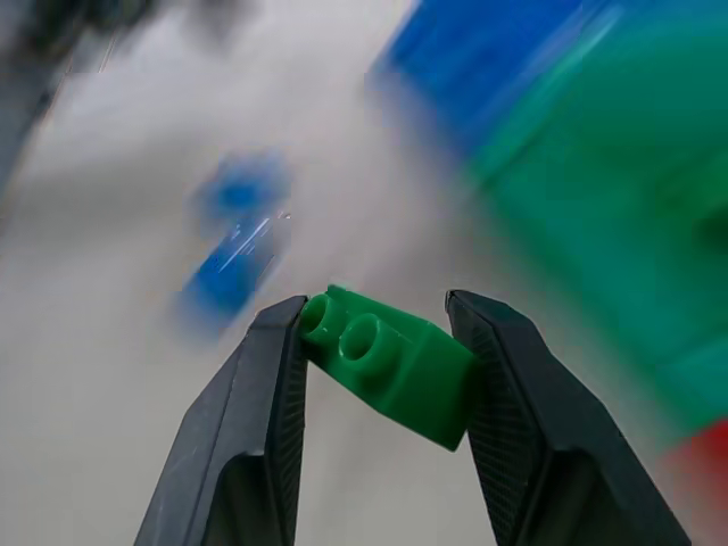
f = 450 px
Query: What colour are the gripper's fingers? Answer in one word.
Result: black
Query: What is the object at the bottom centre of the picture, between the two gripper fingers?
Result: a small toy brick
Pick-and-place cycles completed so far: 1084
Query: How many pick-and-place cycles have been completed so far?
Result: So far, 1084 pick-and-place cycles have been completed.
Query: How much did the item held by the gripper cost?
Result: The photo can't show what it cost, so I can't tell.
Query: How far away from the viewer does pixel (x=543, y=378) sit?
Result: approx. 66 mm
Query: From the camera, how far is pixel (x=246, y=286)?
Result: approx. 176 mm
Query: what depth is the small green block at (x=390, y=362) at
Result: approx. 73 mm
